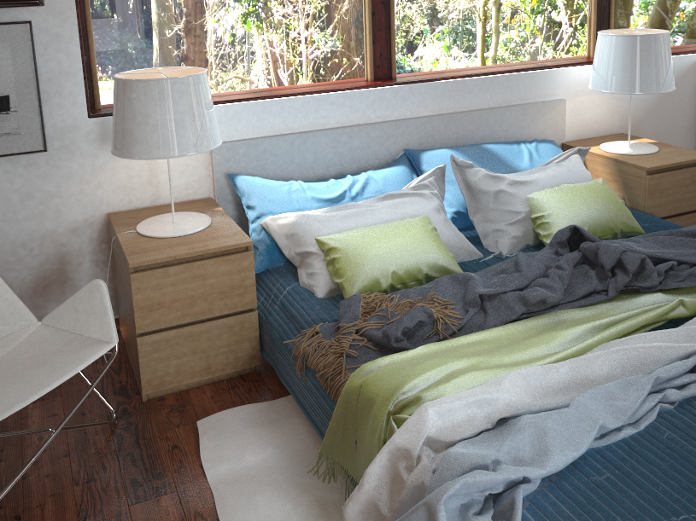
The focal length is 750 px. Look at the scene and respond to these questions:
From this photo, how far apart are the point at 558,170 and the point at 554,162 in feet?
0.51

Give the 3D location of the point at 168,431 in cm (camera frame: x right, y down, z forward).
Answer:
(-58, 54, 256)

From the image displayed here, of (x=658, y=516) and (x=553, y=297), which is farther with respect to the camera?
(x=553, y=297)

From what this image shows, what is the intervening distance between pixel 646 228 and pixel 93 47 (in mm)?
2458

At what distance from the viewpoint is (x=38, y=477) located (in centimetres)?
237

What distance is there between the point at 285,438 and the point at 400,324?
52 cm

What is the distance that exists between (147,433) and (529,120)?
2326mm

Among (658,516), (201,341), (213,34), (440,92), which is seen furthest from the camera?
(440,92)

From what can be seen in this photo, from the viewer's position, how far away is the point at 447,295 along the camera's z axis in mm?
2490

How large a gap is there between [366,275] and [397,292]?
140 mm

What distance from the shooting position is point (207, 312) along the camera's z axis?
106 inches

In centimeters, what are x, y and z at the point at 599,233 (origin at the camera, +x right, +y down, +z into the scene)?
(102, -11, 303)

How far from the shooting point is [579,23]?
3876 millimetres

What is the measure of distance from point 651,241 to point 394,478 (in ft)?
4.75

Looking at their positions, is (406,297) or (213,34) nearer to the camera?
(406,297)

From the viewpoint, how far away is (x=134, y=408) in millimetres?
2693

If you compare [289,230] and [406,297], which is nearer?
[406,297]

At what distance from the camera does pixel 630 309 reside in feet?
7.89

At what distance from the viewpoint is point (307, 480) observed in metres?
2.29

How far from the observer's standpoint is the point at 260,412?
2604 mm

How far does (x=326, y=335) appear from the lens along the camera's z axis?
2455 millimetres

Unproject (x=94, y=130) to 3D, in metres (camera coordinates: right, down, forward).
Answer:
(-1.01, -0.52, 2.93)

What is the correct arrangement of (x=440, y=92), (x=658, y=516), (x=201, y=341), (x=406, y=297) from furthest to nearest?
(x=440, y=92), (x=201, y=341), (x=406, y=297), (x=658, y=516)
